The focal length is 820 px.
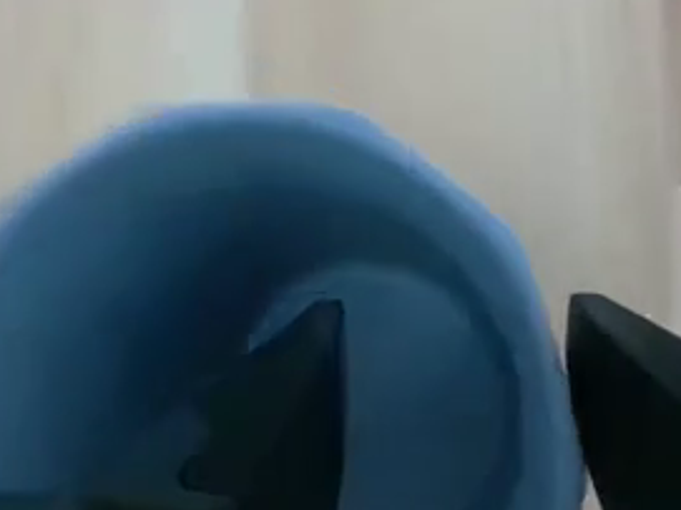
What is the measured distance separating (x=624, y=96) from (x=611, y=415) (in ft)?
0.901

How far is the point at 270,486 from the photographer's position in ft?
0.219

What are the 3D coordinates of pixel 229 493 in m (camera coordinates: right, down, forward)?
(-0.008, 0.017, 0.060)

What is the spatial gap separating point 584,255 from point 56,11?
159 mm

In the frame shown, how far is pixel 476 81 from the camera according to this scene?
200mm

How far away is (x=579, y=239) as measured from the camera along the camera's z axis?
19.0cm

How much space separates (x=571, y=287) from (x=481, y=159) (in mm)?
38

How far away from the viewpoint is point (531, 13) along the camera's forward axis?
0.199m

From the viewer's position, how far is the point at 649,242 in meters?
0.327

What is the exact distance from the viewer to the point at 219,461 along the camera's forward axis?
6.5cm

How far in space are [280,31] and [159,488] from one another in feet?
0.558

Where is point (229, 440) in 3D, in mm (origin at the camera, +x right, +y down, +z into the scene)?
(-9, 15, 68)

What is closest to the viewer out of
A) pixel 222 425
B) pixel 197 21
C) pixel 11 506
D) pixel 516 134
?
pixel 11 506

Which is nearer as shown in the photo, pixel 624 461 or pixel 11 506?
pixel 11 506

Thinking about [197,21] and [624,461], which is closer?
[624,461]

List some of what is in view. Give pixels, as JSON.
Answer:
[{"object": "blue-grey mug", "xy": [245, 257]}]

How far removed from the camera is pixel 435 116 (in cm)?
20.1

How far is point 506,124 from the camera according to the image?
197 millimetres
